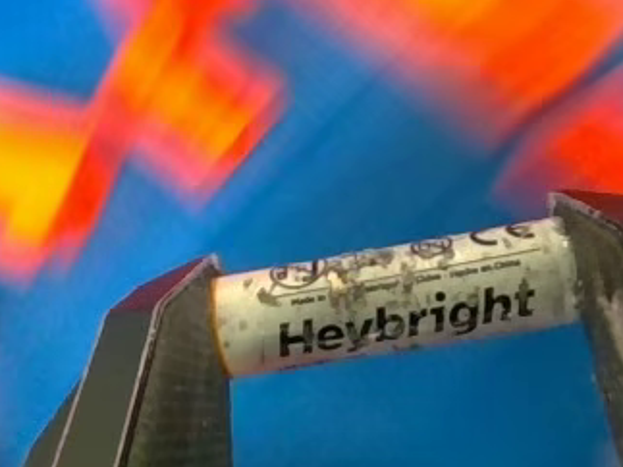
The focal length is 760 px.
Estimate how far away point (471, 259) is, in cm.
9.5
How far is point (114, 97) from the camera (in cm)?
16.0
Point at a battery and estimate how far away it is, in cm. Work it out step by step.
Position in the image: (508, 278)
Edges: (217, 331), (574, 268)
Apparent size = sqrt((574 - 217)**2 + (331 - 268)**2) = 363 px
Physical size ~ 4.5 cm
Distance from the camera = focal length * physical size / apparent size = 760 * 4.5 / 363 = 9.4 cm
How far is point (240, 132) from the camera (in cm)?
15.7
